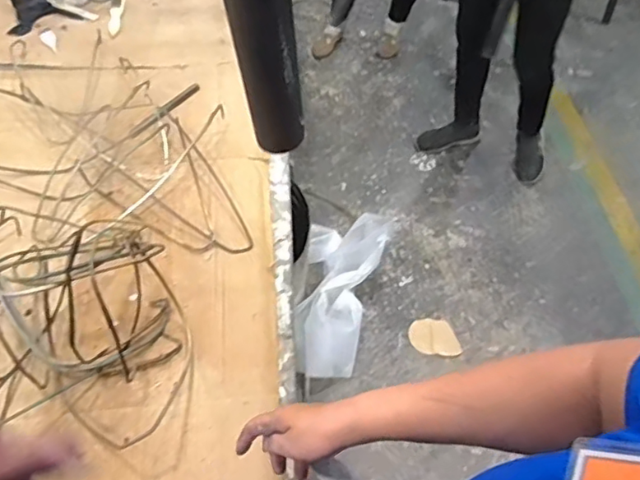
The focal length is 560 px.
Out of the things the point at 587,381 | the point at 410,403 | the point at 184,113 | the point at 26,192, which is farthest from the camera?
the point at 184,113

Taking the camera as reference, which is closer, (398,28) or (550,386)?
(550,386)

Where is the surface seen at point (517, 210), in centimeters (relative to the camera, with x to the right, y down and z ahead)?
(72.2, -11.0, 206.3)

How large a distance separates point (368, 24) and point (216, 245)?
2.023 m

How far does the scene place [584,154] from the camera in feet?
7.384

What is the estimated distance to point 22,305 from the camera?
960 millimetres

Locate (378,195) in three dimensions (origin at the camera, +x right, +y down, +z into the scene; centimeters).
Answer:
(21.6, -16.4, 206.3)

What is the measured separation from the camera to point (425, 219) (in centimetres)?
201.3

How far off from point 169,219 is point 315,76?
1.590 meters

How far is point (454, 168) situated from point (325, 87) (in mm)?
688

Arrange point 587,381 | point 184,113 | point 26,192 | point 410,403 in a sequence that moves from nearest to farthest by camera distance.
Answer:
point 587,381
point 410,403
point 26,192
point 184,113

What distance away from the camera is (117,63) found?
4.495 feet

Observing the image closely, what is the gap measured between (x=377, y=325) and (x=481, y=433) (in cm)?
128.0

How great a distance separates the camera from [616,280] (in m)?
1.899

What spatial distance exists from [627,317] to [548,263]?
0.291 m

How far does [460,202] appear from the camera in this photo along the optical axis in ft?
6.794

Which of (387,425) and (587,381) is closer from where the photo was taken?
(587,381)

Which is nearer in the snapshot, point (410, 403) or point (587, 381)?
point (587, 381)

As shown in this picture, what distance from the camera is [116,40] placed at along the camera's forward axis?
1.487 m

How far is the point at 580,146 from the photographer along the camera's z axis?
89.32 inches

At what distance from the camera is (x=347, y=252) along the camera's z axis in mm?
1730

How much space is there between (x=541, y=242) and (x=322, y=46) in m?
1.332

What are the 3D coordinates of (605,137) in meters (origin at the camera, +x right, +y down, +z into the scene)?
(1.176, -0.421, 2.314)
